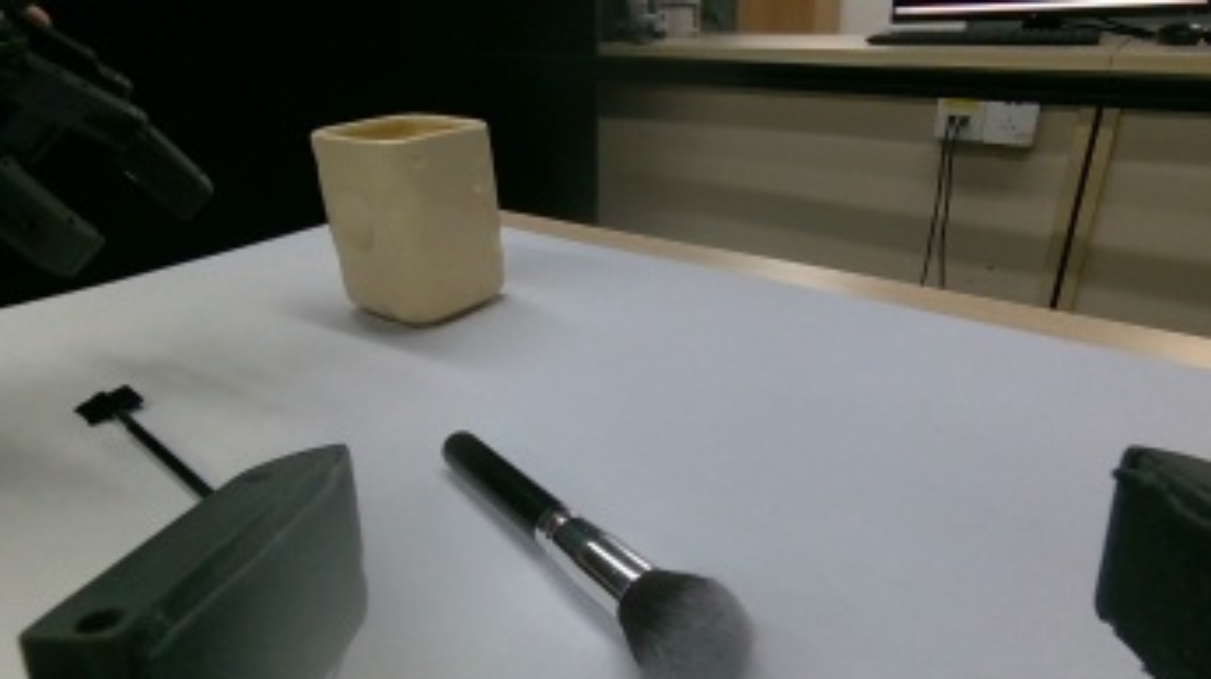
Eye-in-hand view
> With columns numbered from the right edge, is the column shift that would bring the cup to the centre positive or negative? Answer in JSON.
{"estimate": "negative"}
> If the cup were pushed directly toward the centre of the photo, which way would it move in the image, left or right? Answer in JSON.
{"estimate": "right"}
